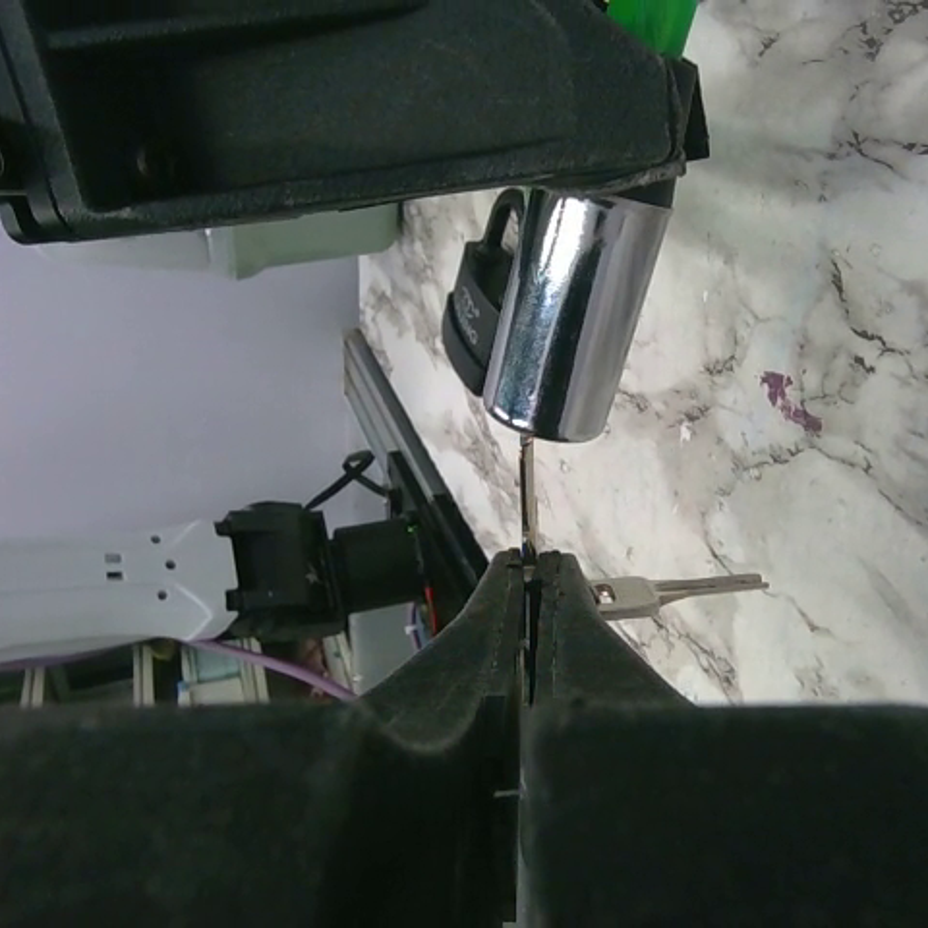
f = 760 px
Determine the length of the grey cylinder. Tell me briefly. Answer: That's around 3.7 centimetres.
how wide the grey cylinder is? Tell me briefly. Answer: Roughly 2.1 centimetres.
